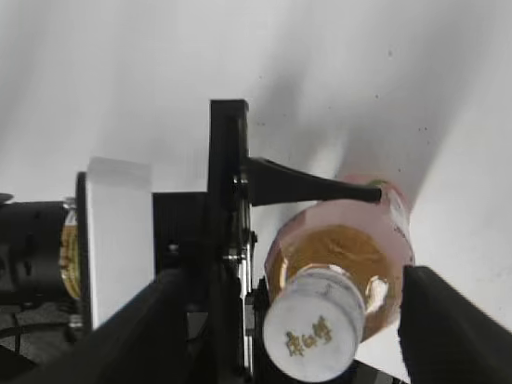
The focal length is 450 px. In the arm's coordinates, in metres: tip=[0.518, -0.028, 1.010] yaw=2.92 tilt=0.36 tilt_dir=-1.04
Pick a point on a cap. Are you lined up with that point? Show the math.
Cap: pixel (313, 337)
Spot straight below the gripper: (308, 281)
Gap right in the picture ≈ 0.003 m
Gap up in the picture ≈ -0.015 m
Picture right, in the arm's axes = (cos(yaw), sin(yaw)) = (cos(2.92), sin(2.92)) = (-0.976, 0.220)
Picture up, in the arm's axes = (-sin(yaw), cos(yaw)) = (-0.220, -0.976)
Move = gap right × picture right + gap up × picture up = 0.003 × (-0.976, 0.220) + (-0.015) × (-0.220, -0.976) = (0.000, 0.015) m
Target = tip + move = (0.518, -0.028) + (0.000, 0.015) = (0.518, -0.013) m
Length of the move = √(0.000² + 0.015²) = 0.015 m
Lined up (within 0.02 m)? 0.015 < 0.02, so yes
